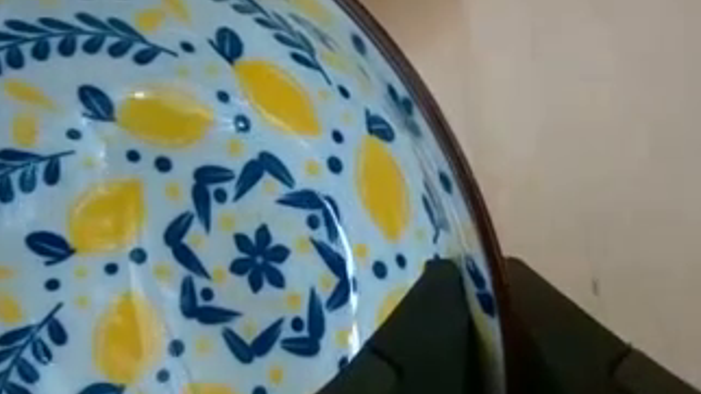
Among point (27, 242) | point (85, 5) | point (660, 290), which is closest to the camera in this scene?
point (85, 5)

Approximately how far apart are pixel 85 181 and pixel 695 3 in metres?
0.187

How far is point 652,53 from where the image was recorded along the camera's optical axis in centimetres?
21.9

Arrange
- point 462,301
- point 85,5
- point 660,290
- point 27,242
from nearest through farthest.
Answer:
point 462,301
point 85,5
point 27,242
point 660,290

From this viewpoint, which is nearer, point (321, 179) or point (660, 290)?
point (321, 179)

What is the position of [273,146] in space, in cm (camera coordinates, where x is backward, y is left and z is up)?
(-14.3, 1.5, 1.0)

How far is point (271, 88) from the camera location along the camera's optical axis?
0.137m

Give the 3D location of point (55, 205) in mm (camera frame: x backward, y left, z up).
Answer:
(-158, 63, -2)

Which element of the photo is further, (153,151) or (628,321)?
(628,321)

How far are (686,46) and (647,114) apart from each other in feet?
0.082

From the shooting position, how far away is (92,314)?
15.9cm

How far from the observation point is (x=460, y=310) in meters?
0.086

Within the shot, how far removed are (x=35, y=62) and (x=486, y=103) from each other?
0.141 m

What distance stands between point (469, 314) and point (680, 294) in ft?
0.501

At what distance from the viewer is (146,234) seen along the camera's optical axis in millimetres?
157

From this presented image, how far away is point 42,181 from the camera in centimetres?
15.7

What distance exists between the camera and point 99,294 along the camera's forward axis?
15.9 centimetres

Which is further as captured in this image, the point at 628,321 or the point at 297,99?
the point at 628,321

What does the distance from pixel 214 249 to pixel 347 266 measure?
0.100 feet

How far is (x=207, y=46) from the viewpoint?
137 mm

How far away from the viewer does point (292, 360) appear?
14.5cm

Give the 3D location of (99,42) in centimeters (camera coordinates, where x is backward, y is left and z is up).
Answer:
(-14.2, 4.9, 3.0)

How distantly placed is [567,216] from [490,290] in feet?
0.483
